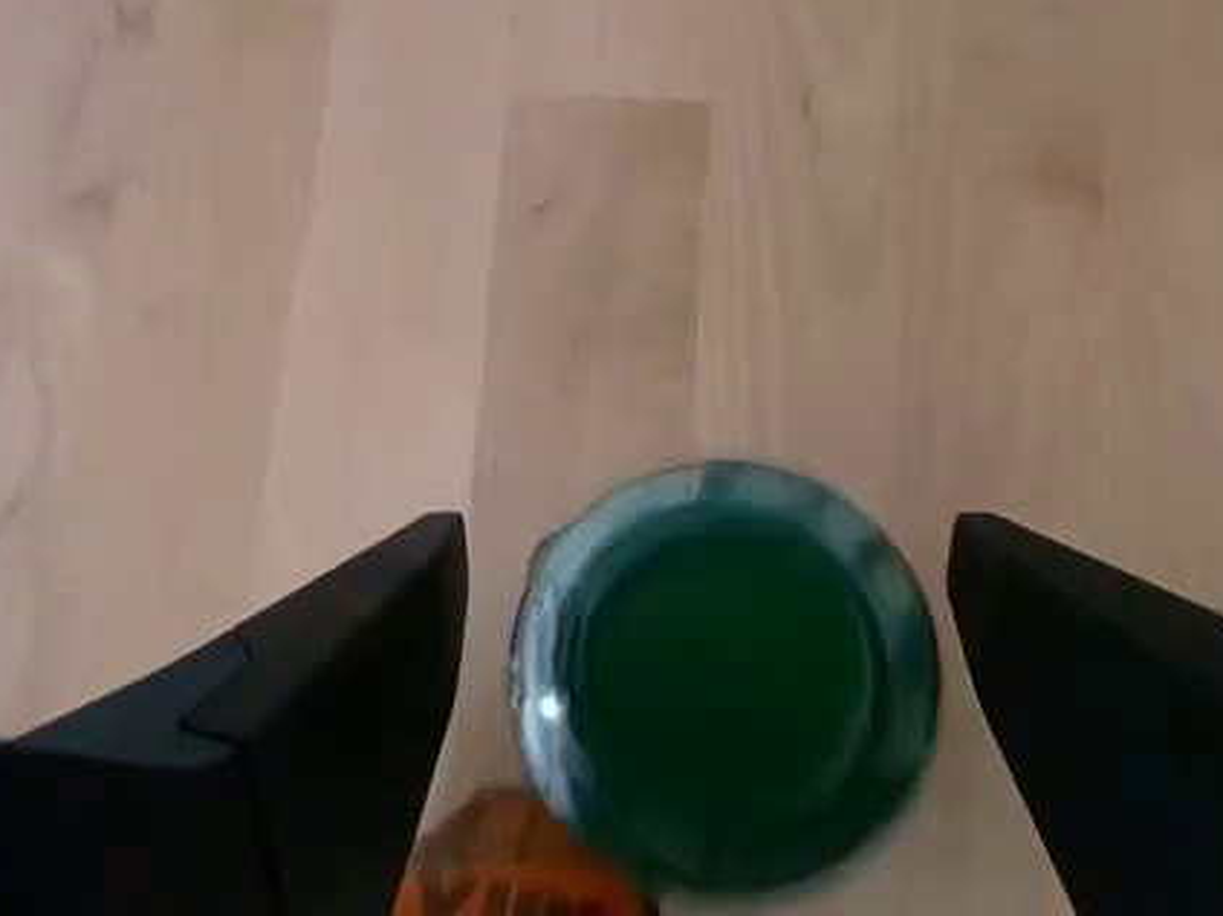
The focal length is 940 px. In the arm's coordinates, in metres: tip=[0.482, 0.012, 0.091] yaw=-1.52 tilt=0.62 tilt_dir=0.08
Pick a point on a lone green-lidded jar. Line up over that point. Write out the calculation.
Lone green-lidded jar: at (721, 668)
Going straight down, the gripper lands at: (707, 569)
Error right in the picture ≈ 0.000 m
Error up in the picture ≈ -0.011 m
Picture right, in the arm's axes = (cos(yaw), sin(yaw)) = (cos(-1.52), sin(-1.52)) = (0.051, -0.999)
Picture up, in the arm's axes = (-sin(yaw), cos(yaw)) = (0.999, 0.051)
Move = error right × picture right + error up × picture up = 0.000 × (0.051, -0.999) + (-0.011) × (0.999, 0.051) = (-0.011, -0.001) m
New position = tip + move = (0.482, 0.012) + (-0.011, -0.001) = (0.471, 0.011) m
Length of the move = √((-0.011)² + (-0.001)²) = 0.011 m
Lined up to begin with (within 0.02 m)? 0.011 < 0.02, so yes
